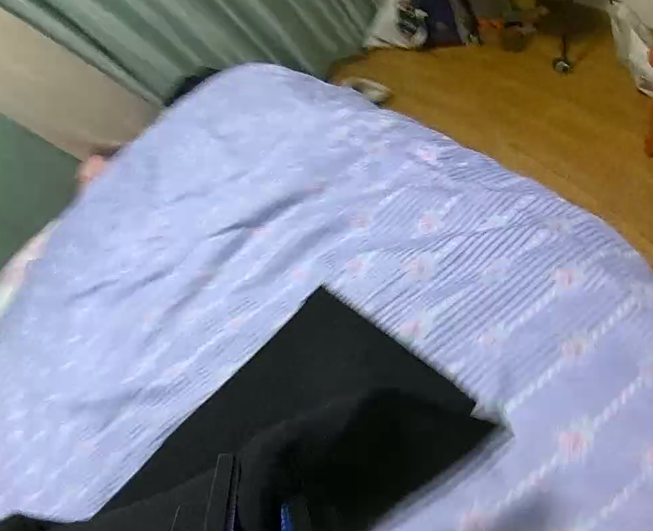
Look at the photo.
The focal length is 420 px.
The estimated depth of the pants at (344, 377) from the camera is 31.4cm.
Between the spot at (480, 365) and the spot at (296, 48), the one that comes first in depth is the spot at (480, 365).
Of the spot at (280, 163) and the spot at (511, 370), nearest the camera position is the spot at (511, 370).
